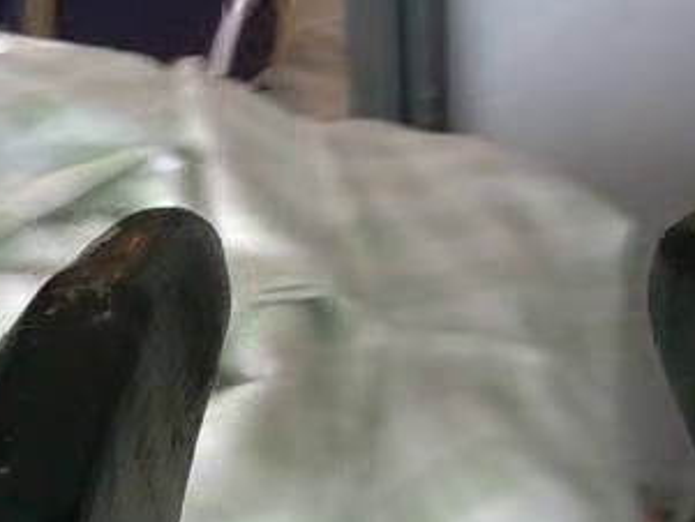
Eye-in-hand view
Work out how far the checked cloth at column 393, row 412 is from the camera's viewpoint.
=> About 23.1 centimeters from the camera.
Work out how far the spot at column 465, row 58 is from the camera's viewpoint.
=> About 83.0 centimeters from the camera.
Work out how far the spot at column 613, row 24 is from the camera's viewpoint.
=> About 77.0 centimeters from the camera.
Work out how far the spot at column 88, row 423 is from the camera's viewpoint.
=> About 6.7 centimeters from the camera.
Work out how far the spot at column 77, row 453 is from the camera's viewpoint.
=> About 6.5 centimeters from the camera.
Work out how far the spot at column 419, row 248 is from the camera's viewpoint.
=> About 27.8 centimeters from the camera.
